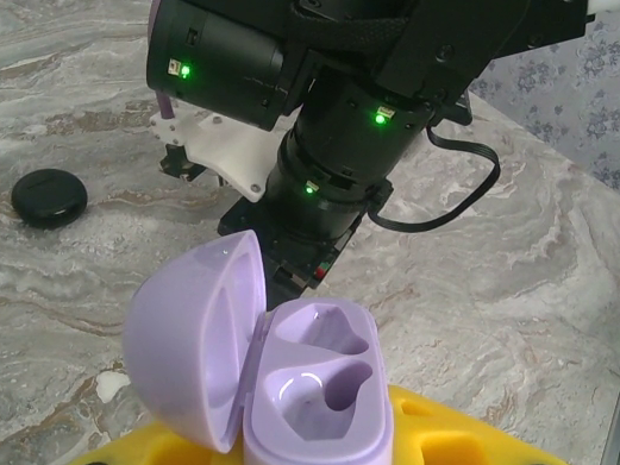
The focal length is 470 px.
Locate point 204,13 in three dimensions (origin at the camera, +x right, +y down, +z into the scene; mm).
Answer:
(-42, -86, 184)

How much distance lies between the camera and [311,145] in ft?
0.744

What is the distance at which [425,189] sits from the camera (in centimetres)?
48.8

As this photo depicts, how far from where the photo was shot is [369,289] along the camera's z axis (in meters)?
0.387

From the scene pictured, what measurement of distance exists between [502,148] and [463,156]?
7.4 centimetres

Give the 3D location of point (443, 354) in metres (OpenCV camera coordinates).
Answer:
(0.106, 0.097, 0.368)

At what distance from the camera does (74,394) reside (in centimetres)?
27.5

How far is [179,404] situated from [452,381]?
0.337 m

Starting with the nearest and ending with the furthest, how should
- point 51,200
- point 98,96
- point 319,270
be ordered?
1. point 319,270
2. point 51,200
3. point 98,96

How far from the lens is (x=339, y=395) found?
7.2 centimetres

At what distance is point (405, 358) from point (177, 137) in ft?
0.750

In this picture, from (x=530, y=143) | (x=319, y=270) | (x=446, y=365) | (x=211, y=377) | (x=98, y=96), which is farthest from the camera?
(x=530, y=143)

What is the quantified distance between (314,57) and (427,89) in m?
0.049

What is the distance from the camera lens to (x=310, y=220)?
25.7cm

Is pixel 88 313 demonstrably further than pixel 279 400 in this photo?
Yes

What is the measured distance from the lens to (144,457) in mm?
64

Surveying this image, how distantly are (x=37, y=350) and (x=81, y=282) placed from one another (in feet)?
0.175

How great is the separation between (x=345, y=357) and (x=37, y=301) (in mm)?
295

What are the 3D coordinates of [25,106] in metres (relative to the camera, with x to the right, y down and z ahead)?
(-0.247, -0.109, 0.403)

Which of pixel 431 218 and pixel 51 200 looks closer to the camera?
pixel 51 200

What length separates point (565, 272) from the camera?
1.545 ft

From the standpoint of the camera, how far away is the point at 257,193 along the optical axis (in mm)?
268

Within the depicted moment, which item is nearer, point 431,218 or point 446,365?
point 446,365
